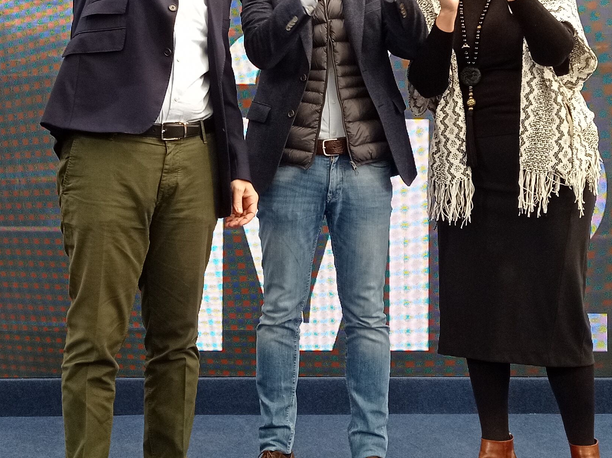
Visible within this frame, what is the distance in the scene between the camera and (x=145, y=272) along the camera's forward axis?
247 centimetres

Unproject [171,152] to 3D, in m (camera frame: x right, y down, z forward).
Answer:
(-0.30, -0.17, 2.37)

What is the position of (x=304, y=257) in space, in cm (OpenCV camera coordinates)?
(-1, 7, 276)

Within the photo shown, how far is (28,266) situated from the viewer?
3.47 meters

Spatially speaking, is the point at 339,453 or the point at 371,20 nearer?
the point at 371,20

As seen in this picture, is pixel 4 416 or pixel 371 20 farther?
pixel 4 416

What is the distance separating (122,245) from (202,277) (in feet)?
0.69

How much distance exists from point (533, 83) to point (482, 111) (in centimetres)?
15

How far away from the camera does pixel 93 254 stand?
91.3 inches

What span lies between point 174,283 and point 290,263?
404mm

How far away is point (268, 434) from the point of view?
284 centimetres

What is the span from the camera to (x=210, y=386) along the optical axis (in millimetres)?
3534

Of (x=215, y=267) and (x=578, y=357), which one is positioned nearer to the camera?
(x=578, y=357)

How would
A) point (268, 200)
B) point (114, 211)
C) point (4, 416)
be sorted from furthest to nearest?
point (4, 416) → point (268, 200) → point (114, 211)

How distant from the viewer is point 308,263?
9.11 feet

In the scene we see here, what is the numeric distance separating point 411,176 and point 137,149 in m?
0.78

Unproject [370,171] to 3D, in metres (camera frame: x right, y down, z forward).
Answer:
(0.16, -0.15, 2.72)

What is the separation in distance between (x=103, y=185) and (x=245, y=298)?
133 cm

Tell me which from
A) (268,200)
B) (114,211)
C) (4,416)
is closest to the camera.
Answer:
(114,211)

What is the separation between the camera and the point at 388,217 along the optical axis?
9.00ft

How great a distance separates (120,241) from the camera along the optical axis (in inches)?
91.9

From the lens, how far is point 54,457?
308 cm

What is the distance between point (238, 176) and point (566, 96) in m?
0.83
